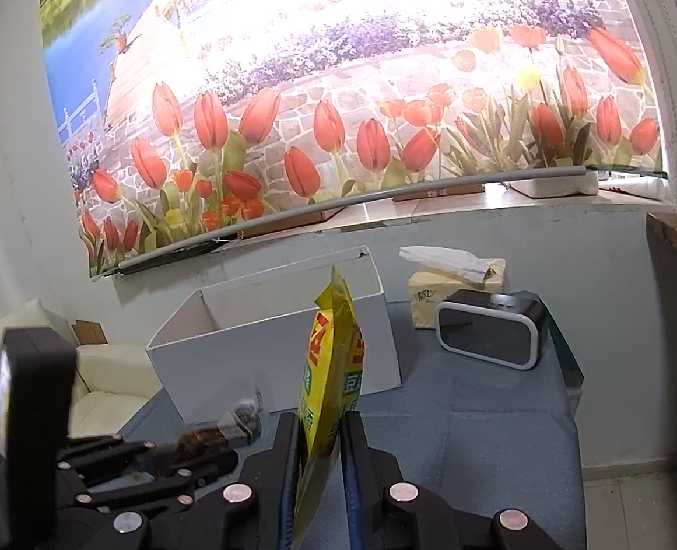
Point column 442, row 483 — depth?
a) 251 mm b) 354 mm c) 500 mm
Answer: a
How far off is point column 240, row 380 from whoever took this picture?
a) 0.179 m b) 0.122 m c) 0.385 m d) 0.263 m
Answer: c
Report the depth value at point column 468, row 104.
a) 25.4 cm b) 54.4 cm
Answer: b
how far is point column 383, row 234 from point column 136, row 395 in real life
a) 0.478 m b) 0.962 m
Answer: b
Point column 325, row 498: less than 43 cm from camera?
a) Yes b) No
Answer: a
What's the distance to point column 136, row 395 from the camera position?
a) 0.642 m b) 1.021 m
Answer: b
